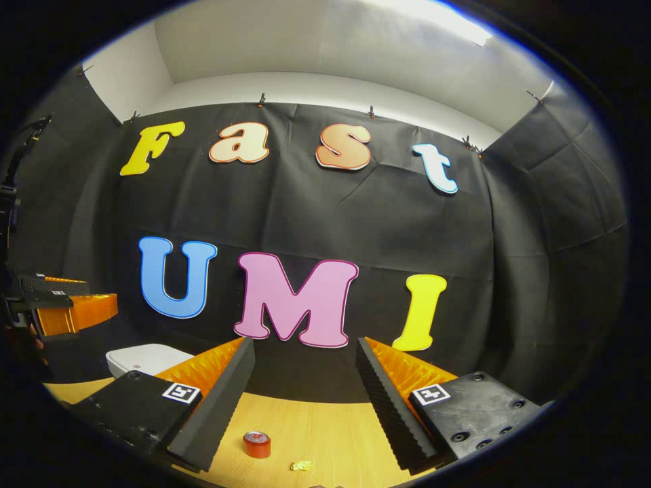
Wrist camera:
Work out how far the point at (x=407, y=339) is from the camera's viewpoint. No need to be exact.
Roughly 23 inches
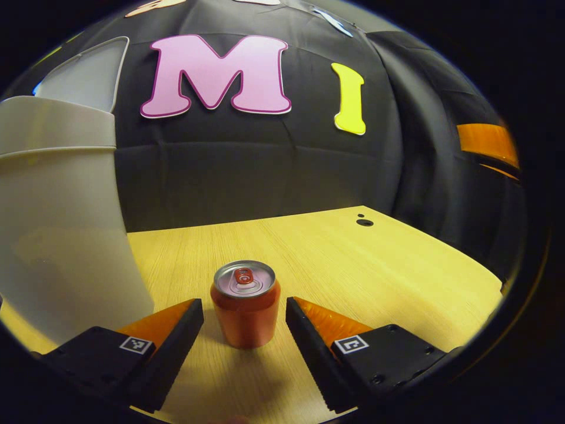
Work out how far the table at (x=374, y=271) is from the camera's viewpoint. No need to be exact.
Roughly 13 inches
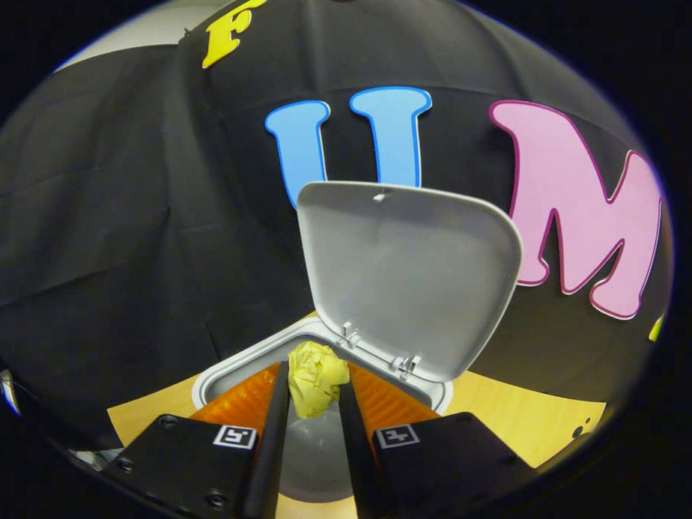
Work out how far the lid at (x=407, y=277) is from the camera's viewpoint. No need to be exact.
Roughly 7 inches
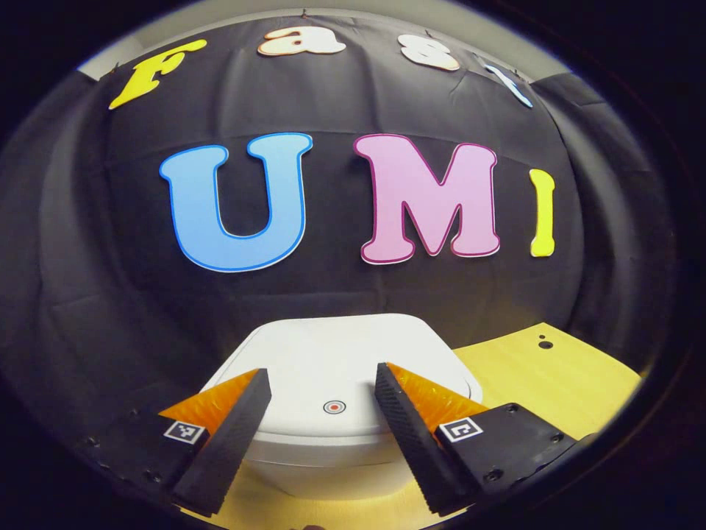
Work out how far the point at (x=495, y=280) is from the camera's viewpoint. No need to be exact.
Roughly 22 inches
